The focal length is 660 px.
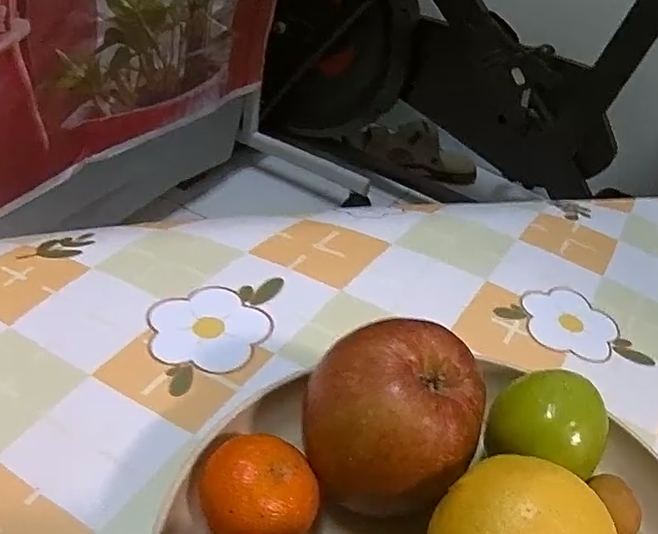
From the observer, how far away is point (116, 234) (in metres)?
0.342

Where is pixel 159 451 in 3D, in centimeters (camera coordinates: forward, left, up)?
(23.2, 6.4, -6.7)

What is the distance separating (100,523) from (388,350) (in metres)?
0.115

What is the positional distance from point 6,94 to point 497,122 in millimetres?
797

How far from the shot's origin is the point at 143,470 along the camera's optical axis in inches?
8.84

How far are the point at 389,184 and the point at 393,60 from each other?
10.22 inches

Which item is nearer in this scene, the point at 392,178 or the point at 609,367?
the point at 609,367

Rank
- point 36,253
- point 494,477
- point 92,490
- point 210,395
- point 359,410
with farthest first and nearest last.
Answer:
point 36,253
point 210,395
point 92,490
point 359,410
point 494,477

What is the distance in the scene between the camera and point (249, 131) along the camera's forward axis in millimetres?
1291

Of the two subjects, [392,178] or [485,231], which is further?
[392,178]

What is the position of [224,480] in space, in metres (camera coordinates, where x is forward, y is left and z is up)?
(0.186, 0.032, -0.063)

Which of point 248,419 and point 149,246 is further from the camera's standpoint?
point 149,246

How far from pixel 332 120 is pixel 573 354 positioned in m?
1.052

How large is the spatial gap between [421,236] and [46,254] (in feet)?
0.666

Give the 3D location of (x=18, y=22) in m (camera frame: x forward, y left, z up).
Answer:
(0.722, 0.381, 0.325)

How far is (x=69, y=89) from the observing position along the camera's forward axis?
0.847 meters

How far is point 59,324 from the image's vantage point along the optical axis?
0.280 metres

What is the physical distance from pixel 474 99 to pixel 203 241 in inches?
35.63

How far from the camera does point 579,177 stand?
1.089 metres

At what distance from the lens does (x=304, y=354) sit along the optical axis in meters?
0.281

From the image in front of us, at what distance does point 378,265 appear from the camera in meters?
0.340

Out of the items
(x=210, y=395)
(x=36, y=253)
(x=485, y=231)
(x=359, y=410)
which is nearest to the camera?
(x=359, y=410)

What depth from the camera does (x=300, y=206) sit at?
1252 millimetres
